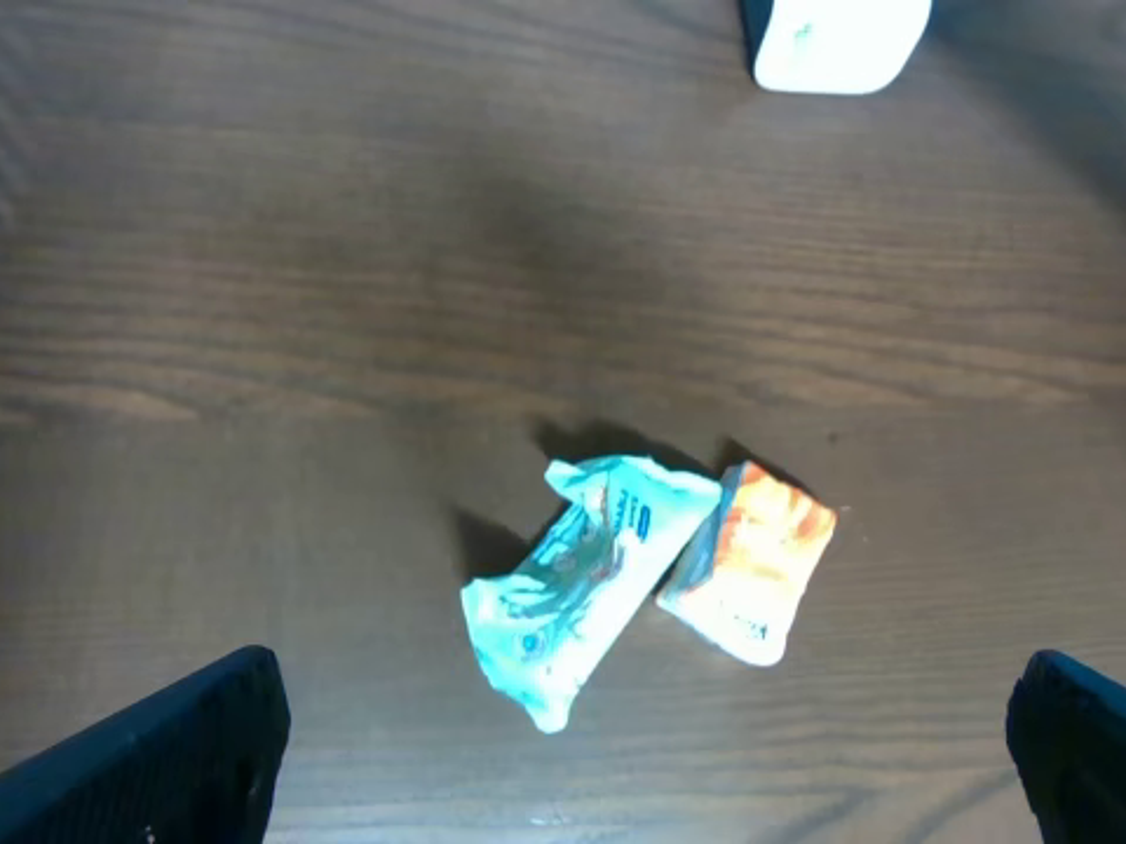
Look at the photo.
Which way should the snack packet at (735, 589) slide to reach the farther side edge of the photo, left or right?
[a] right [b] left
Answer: [b] left
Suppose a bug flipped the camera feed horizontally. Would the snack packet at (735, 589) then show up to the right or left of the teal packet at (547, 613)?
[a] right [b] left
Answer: [b] left
